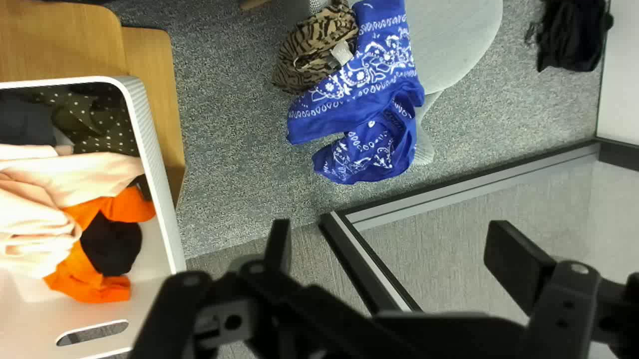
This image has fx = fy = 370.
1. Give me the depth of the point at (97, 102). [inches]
19.0 in
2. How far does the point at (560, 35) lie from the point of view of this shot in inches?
55.9 in
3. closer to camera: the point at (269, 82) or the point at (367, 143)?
the point at (367, 143)
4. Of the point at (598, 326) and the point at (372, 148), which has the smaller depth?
the point at (598, 326)
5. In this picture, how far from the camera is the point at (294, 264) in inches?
59.1 in
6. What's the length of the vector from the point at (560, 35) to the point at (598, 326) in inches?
65.7 in
